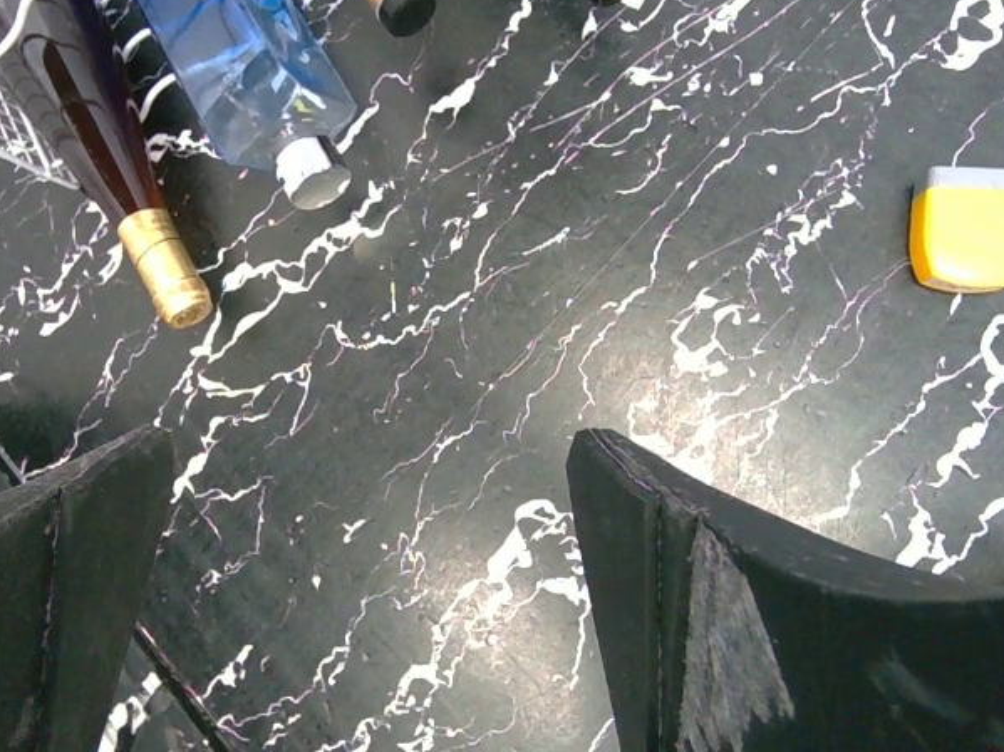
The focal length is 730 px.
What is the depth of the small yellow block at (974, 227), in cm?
32.4
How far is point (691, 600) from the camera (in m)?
0.090
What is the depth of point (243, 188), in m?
0.436
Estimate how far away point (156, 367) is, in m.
0.435
